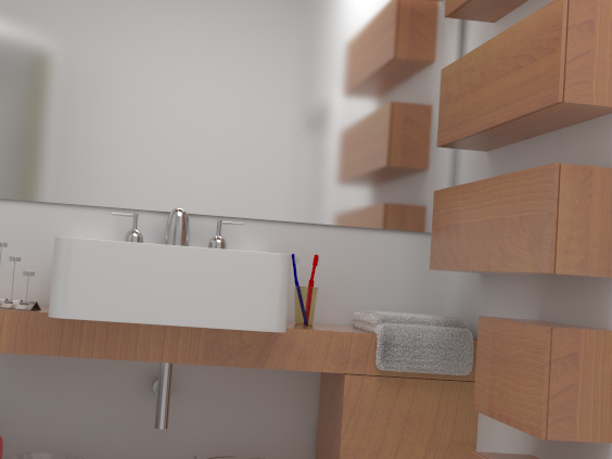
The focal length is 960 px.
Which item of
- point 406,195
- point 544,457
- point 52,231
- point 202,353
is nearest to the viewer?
point 544,457

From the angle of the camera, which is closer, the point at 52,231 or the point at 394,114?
the point at 52,231

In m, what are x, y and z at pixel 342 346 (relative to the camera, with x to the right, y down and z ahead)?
(0.11, 0.35, 2.88)

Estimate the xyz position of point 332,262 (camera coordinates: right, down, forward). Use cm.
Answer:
(9, 11, 325)

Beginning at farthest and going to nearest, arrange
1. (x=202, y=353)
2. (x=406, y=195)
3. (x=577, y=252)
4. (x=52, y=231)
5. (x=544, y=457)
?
(x=406, y=195), (x=52, y=231), (x=202, y=353), (x=544, y=457), (x=577, y=252)

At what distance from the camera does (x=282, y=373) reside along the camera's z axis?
3.21 m

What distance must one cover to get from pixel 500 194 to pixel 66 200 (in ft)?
4.65

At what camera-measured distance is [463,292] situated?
10.3 ft

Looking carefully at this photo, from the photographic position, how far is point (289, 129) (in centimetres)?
323

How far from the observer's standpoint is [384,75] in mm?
3295

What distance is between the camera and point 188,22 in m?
3.18

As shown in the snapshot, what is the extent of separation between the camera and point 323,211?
3.24m

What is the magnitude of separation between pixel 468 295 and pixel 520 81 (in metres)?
0.92

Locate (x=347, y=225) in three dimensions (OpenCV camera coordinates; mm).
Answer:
(140, -15, 3253)

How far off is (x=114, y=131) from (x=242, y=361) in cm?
89

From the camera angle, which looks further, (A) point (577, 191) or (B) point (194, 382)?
(B) point (194, 382)

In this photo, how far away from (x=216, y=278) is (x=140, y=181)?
0.65 m

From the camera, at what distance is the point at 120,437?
3.10 metres

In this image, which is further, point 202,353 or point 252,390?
point 252,390

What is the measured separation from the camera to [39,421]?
3.06 m

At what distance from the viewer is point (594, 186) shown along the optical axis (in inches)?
85.4

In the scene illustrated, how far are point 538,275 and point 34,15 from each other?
1.79 m

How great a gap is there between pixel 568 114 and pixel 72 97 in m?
1.60
